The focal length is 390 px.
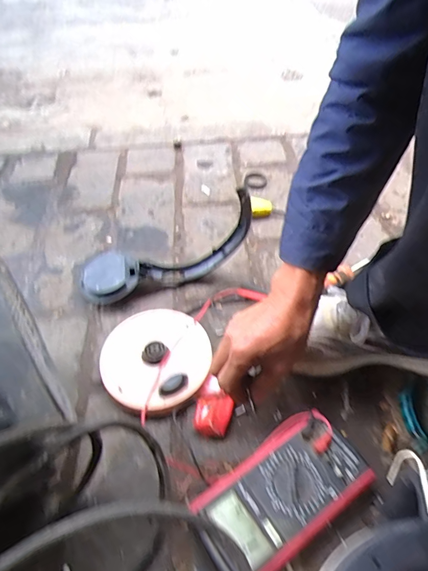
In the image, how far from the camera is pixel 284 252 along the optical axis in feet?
1.362

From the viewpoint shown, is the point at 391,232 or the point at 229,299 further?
the point at 391,232

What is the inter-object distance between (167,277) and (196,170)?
1.065 ft

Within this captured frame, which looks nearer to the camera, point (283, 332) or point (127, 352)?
point (283, 332)

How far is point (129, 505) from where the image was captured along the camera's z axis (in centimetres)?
27.4

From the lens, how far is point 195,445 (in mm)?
450

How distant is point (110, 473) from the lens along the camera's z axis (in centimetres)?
43.2

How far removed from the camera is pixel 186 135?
94.9cm

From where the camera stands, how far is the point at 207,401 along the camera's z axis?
1.571 feet

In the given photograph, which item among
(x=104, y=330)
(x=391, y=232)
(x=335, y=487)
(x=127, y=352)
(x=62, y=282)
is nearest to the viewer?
(x=335, y=487)

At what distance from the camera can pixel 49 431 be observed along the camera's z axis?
0.302m

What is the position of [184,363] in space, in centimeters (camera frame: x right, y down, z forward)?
(-3.8, 10.0, 49.6)

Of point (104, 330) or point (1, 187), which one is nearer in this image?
point (104, 330)

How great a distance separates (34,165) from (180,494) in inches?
32.67

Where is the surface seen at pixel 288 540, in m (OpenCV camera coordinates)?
(0.069, 0.238, 0.361)

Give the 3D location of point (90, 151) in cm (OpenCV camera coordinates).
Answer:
(-30.3, -32.6, 94.4)

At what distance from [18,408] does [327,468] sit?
0.999ft

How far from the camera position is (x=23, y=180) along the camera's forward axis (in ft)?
2.926

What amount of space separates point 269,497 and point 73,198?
26.29 inches

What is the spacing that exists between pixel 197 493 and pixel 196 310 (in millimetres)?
250

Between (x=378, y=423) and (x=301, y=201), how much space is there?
281mm

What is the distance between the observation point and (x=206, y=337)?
0.532 m

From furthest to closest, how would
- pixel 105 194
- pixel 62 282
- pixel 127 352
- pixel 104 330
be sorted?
1. pixel 105 194
2. pixel 62 282
3. pixel 104 330
4. pixel 127 352
